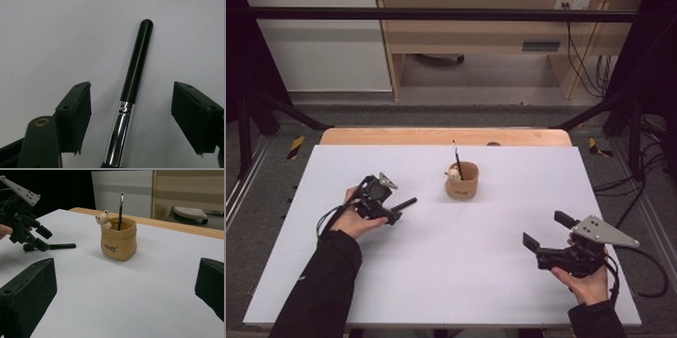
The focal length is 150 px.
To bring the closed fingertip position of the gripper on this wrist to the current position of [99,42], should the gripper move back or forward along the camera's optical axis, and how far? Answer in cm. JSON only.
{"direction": "forward", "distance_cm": 2.7}

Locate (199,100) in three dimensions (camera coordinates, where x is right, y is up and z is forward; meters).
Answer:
(0.041, -0.008, 0.070)

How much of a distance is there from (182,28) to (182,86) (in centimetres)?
7.1

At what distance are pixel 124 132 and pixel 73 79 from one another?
0.06 metres

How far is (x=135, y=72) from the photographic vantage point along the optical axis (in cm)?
11.9

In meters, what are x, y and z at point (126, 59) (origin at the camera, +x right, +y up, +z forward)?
(0.013, 0.022, 0.132)

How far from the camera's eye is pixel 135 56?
12.2 cm

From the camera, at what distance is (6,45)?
0.508 ft

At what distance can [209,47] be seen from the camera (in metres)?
0.12

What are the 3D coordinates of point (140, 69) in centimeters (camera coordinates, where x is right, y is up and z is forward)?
(2.3, 1.2, 12.1)

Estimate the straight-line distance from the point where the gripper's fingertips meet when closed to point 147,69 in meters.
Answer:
0.03

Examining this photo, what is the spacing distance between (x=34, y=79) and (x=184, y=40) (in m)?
0.14

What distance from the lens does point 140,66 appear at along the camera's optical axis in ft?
0.40

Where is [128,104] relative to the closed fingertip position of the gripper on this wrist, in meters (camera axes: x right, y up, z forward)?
(0.000, -0.008, 0.000)

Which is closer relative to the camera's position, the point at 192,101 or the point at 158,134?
the point at 192,101

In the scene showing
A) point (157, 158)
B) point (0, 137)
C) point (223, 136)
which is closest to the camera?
point (223, 136)

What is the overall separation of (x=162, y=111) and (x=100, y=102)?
5.1 cm

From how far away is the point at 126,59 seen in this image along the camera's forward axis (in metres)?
0.13

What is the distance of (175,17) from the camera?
134 mm

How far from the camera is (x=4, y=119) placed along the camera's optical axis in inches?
5.38

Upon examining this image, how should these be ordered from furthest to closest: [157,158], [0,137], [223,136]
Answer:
1. [0,137]
2. [157,158]
3. [223,136]

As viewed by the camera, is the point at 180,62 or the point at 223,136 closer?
the point at 223,136

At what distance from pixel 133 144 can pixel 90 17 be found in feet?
0.40

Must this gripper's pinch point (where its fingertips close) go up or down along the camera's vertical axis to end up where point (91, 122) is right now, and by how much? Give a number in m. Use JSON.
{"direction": "down", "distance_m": 0.024}

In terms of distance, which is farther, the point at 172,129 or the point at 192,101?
the point at 172,129

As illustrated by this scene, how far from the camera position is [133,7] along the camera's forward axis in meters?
0.14

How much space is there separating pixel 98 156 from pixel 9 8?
177mm
